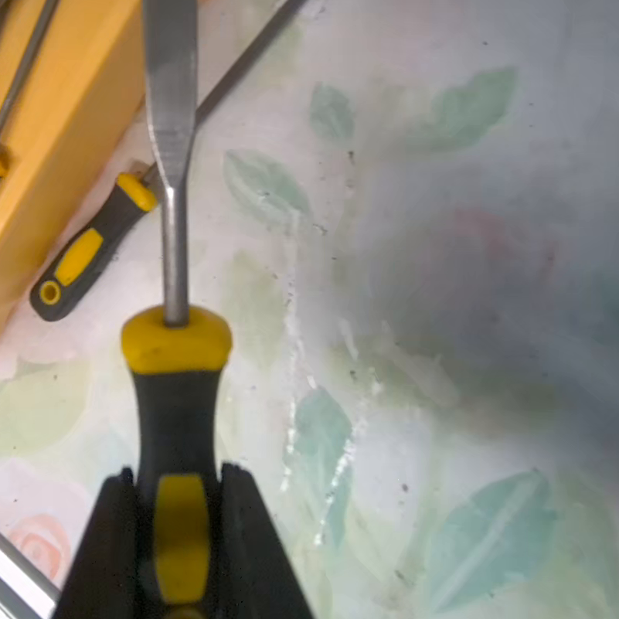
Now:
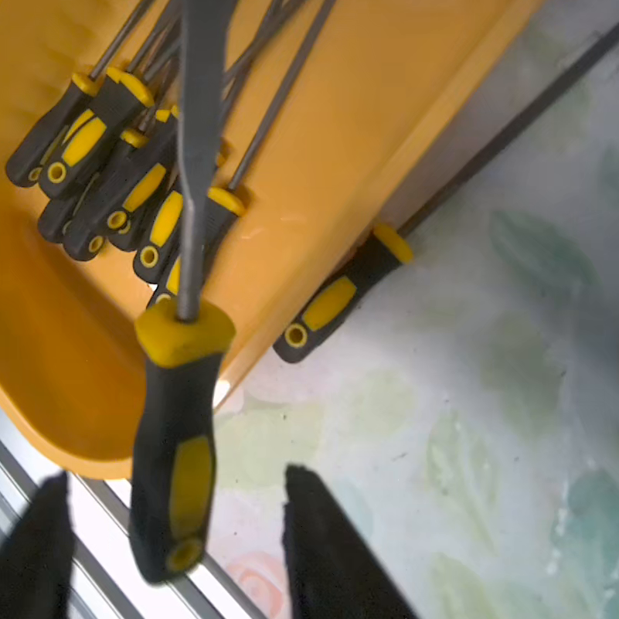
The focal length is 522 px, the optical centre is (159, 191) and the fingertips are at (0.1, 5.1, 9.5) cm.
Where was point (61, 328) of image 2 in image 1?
out of view
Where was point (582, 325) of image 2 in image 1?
[301, 254]
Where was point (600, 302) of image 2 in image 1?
[315, 231]
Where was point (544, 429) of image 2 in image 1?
[275, 357]
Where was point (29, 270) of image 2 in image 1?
out of view
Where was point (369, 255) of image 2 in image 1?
[114, 206]
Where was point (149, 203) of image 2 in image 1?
out of view
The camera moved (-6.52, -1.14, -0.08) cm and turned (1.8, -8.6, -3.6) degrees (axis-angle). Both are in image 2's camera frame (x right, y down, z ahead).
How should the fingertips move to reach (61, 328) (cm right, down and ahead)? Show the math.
Same point in image 1: out of view, so can't triangulate
Estimated depth ≈ 23.7 cm
Right of the camera ≈ -4.5 cm
Down from the camera ≈ 5.8 cm
From the fingertips = (right, down, depth) − fingertips = (-4.5, 5.8, 23.7) − (0.1, 5.1, 9.5) = (-4.6, 0.7, 14.2) cm
Would the fingertips close on that exact spot? no
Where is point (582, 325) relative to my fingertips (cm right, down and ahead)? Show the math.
Same point in image 1: (301, 254)
Lens distortion: small
With the camera's turn undone = (301, 254) rotated by (-1.8, 8.6, 3.6) degrees = (385, 287)
Disparity in x = 385 − 582 = -197 px
Pixels from centre = 385 − 159 = 226 px
Depth = (focal length × move right − pixels from centre × move ahead) ÷ disparity = (522 × (-6.52) − 226 × (-0.08)) ÷ (-197) = (-3403.44 − (-18.08)) ÷ (-197) = -3385.36 ÷ (-197) = 17.2 cm
Right of the camera ≈ 13.9 cm
Down from the camera ≈ 4.1 cm
From the fingertips = (right, down, depth) − fingertips = (13.9, 4.1, 17.2) − (0.1, 5.1, 9.5) = (13.8, -1.0, 7.7) cm
Would the fingertips close on that exact spot? no
